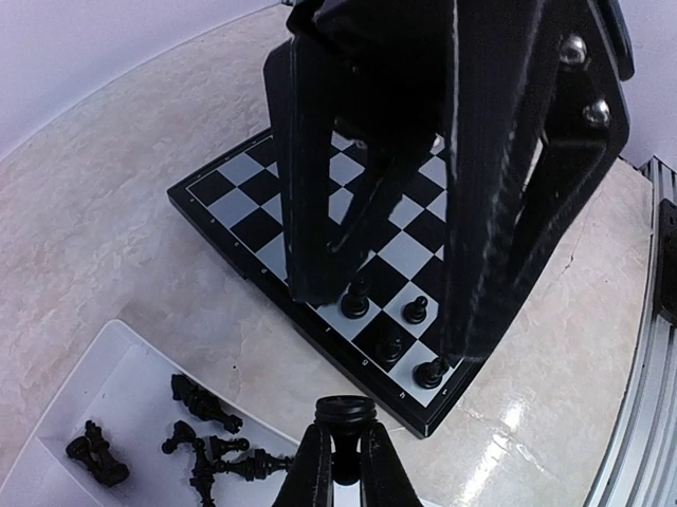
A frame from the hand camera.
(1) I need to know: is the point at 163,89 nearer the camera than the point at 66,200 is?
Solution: nope
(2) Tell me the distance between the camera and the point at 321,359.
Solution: 24.5 cm
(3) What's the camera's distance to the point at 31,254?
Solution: 27.1 cm
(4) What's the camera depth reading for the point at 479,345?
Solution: 6.8 cm
